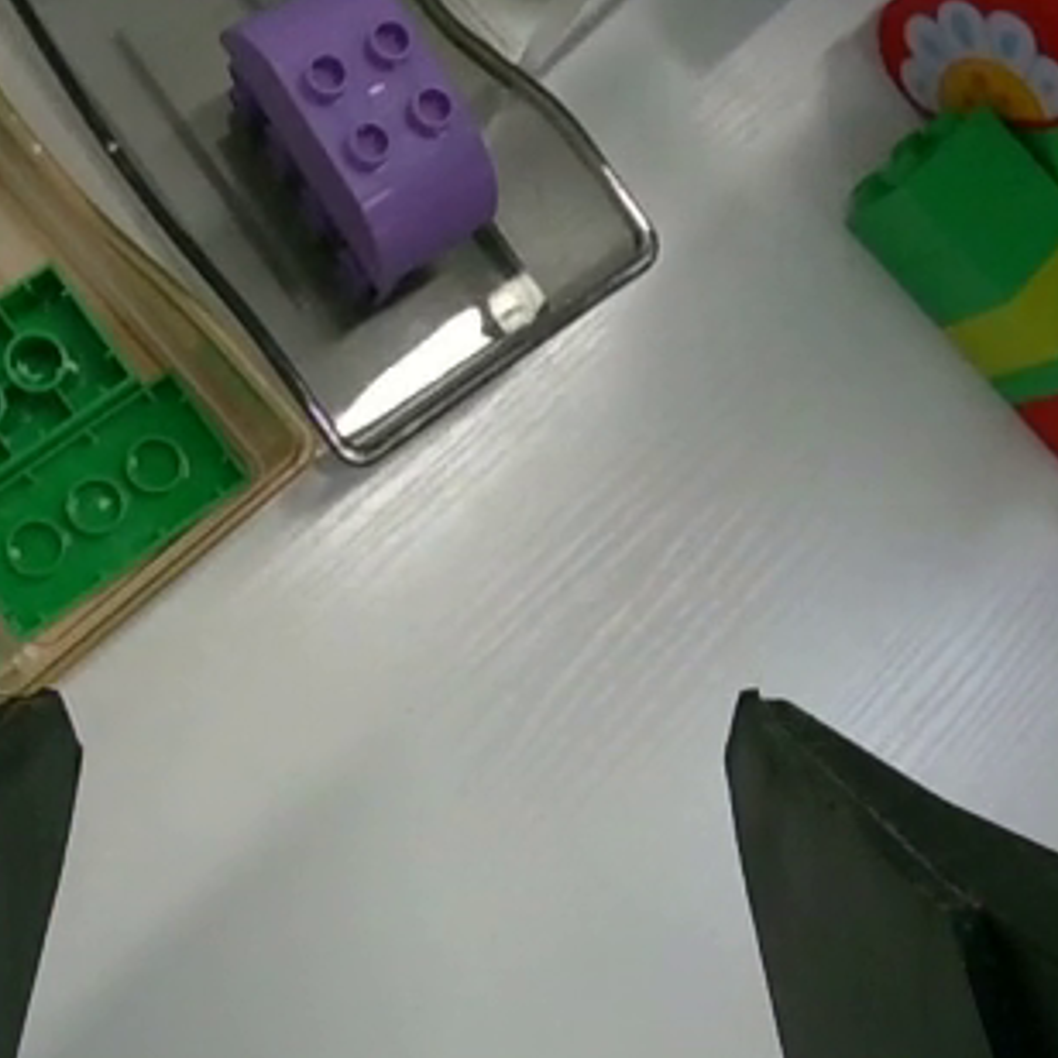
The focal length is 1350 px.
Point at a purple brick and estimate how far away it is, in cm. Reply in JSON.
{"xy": [369, 128], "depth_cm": 27.2}
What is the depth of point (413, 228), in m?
0.282
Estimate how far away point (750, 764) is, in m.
0.143
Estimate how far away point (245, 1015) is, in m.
0.315
